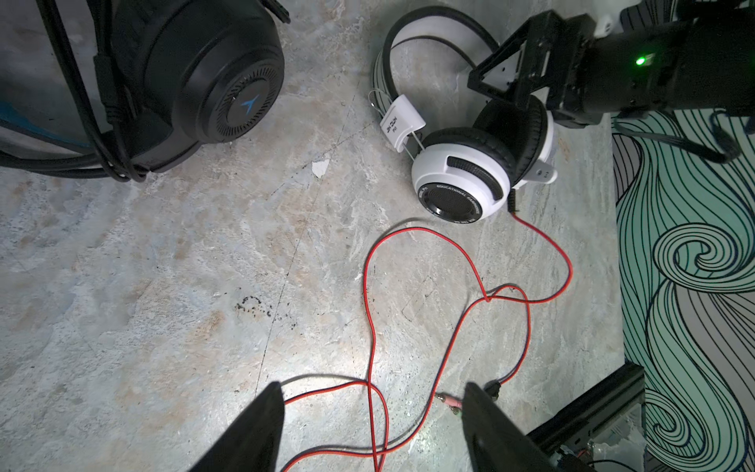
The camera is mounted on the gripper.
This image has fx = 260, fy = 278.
Q: Suppose someone insists the white-and-black headset at [473, 163] is not farther from the camera than the black headphones at [190, 58]. Are they right or wrong?
a: wrong
b: right
A: a
Q: If this photo were rotated a quarter turn clockwise, which part would the black headphones at [190, 58] end up in, bottom or top?
a: bottom
b: top
A: b
Q: If I drag the small white scrap at [318, 166] straight away from the white-and-black headset at [473, 163], which way does it move in the image, right or left?
a: left
b: right
A: a
Q: If the small white scrap at [318, 166] slid steadily leftward across the picture while the white-and-black headset at [473, 163] stayed put, would their side-to-side gap shrink at first?
a: no
b: yes
A: a
Q: If a grayscale depth render shows close things white and distant things black, which would be blacker, the white-and-black headset at [473, 163] or the black headphones at [190, 58]?
a: the black headphones
b: the white-and-black headset
A: b
Q: If y increases upward from the bottom of the image, is the y of the black headphones at [190, 58] minus the y of the white-and-black headset at [473, 163] negative or positive?
a: negative
b: positive
A: b
